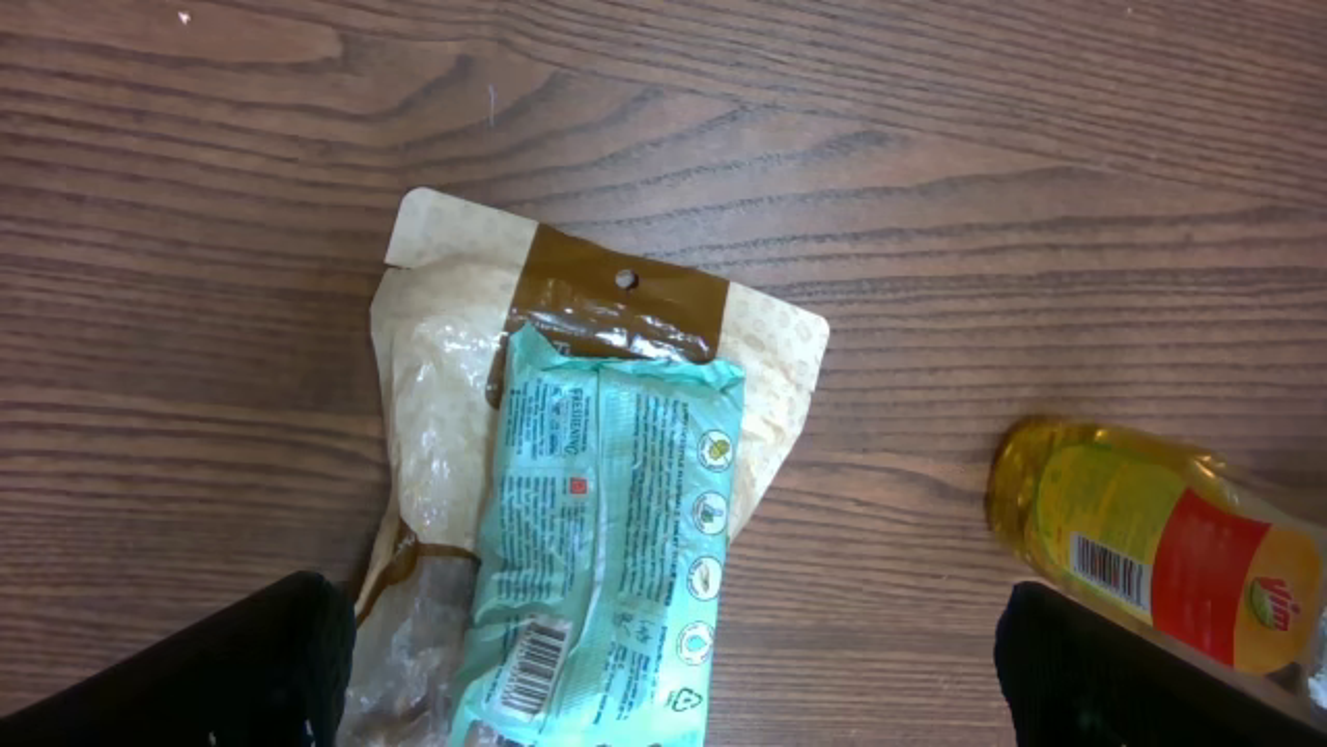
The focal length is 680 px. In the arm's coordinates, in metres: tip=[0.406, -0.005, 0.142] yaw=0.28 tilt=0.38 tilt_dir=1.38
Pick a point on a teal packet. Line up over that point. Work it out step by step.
Teal packet: pixel (583, 673)
Spot straight below the gripper: (598, 445)
Error right in the image: about -0.006 m
Error up in the image: about -0.065 m
Image right, in the arm's axes = (cos(yaw), sin(yaw)) = (cos(0.28), sin(0.28)) = (0.961, 0.276)
Image up, in the arm's axes = (-sin(yaw), cos(yaw)) = (-0.276, 0.961)
Move = error right * image right + error up * image up = -0.006 * (0.961, 0.276) + (-0.065) * (-0.276, 0.961) = (0.012, -0.064) m
New position = tip + move = (0.406, -0.005) + (0.012, -0.064) = (0.418, -0.069) m
Length of the move = sqrt(0.012^2 + (-0.064)^2) = 0.065 m
Lined up already (within 0.02 m)? 0.065 >= 0.02, so no
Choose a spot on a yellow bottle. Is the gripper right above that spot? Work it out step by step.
Yellow bottle: pixel (1149, 530)
Spot straight below the gripper: (598, 445)
Error right in the image: about 0.175 m
Error up in the image: about -0.029 m
Image right, in the arm's axes = (cos(yaw), sin(yaw)) = (cos(0.28), sin(0.28)) = (0.961, 0.276)
Image up, in the arm's axes = (-sin(yaw), cos(yaw)) = (-0.276, 0.961)
Move = error right * image right + error up * image up = 0.175 * (0.961, 0.276) + (-0.029) * (-0.276, 0.961) = (0.176, 0.020) m
New position = tip + move = (0.406, -0.005) + (0.176, 0.020) = (0.582, 0.015) m
Length of the move = sqrt(0.176^2 + 0.020^2) = 0.177 m
Lined up (within 0.02 m)? 0.177 >= 0.02, so no
